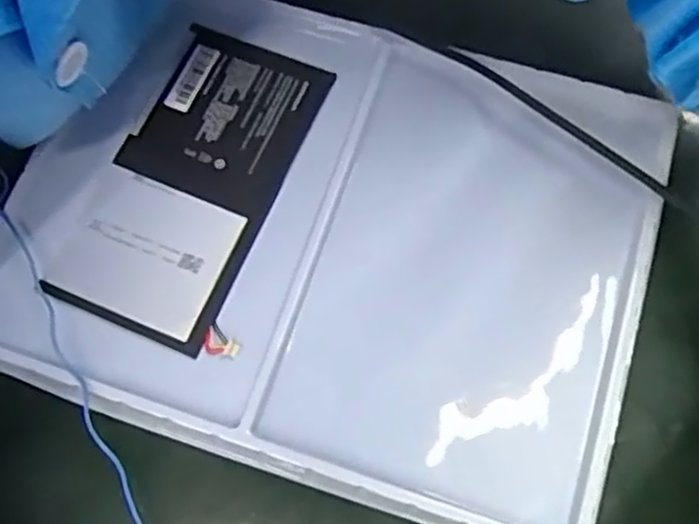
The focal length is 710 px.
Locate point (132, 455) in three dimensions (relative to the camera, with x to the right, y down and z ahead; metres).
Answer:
(-0.106, 0.094, 0.343)

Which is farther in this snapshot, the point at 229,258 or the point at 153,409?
the point at 229,258

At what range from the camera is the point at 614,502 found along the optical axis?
1.069 ft

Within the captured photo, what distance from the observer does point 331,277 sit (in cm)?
37.0

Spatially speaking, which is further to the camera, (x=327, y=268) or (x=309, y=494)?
(x=327, y=268)

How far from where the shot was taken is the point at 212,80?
0.400 m

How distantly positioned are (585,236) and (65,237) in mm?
267

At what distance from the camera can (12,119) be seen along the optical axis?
30.6 cm

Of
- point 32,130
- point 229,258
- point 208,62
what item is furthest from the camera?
point 208,62

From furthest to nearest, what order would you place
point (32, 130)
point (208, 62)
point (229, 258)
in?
point (208, 62) > point (229, 258) > point (32, 130)

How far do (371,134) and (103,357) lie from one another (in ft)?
0.603

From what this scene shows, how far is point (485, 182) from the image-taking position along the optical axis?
38.7 cm

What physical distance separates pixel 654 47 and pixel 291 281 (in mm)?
197

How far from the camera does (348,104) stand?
398mm

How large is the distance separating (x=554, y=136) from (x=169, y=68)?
21.9 cm

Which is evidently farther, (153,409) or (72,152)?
(72,152)

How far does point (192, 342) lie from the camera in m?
0.350

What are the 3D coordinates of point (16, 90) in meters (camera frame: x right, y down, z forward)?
(-0.133, -0.069, 0.283)

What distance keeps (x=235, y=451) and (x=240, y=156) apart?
0.155 metres

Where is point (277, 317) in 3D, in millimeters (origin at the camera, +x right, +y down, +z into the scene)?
(-36, 28, 357)

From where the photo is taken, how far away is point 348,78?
0.400 metres

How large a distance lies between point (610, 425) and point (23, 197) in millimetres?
312

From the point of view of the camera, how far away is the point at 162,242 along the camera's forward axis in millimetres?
369
